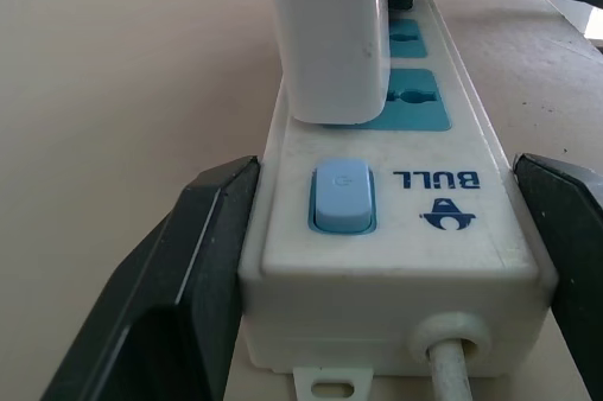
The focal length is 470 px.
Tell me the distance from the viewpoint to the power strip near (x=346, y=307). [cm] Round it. Looks like 9 centimetres.
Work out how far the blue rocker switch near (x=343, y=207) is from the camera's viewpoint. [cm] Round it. Around 9 centimetres.
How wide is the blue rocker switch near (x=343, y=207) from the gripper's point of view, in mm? I'd estimate 12 millimetres.
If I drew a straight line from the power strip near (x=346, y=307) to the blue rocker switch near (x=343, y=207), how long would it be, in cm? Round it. Estimated: 2 centimetres.
